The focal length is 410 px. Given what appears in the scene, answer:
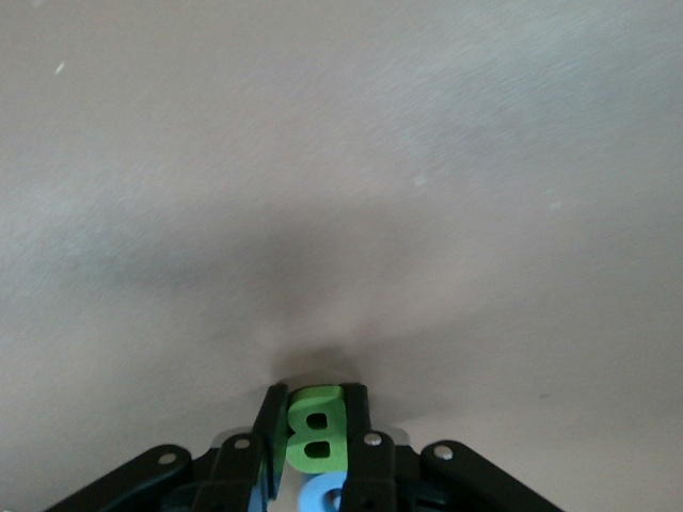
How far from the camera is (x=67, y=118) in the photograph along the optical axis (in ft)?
0.46

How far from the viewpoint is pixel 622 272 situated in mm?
151

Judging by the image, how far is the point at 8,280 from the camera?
15.2cm

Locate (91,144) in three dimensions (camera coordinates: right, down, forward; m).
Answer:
(-0.088, -0.039, 0.142)

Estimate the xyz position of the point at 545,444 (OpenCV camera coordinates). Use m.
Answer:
(0.081, 0.075, 0.164)

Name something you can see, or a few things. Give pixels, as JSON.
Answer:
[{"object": "blue letter", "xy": [320, 497]}]

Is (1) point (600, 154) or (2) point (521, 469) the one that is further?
(2) point (521, 469)

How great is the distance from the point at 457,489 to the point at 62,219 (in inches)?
6.05

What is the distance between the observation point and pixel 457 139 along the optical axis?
0.467 ft

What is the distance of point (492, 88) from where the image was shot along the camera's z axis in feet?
0.46

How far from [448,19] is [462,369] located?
12.4 cm

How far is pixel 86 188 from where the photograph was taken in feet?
0.48

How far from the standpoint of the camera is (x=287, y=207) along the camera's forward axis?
14.6cm

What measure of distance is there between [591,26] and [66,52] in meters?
0.17

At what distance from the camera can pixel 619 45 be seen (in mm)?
137

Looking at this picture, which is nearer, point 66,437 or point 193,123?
point 193,123

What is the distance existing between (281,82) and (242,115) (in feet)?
0.06
